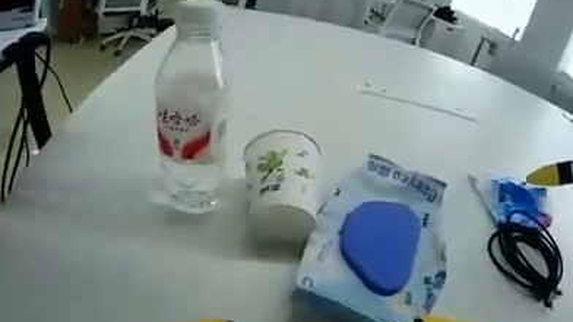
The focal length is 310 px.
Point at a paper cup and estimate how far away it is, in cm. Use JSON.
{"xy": [284, 157], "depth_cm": 24.7}
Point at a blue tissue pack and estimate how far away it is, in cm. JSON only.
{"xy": [372, 264], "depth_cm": 24.9}
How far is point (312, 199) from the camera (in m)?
0.238
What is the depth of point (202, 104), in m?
0.189
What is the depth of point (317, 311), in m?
0.220
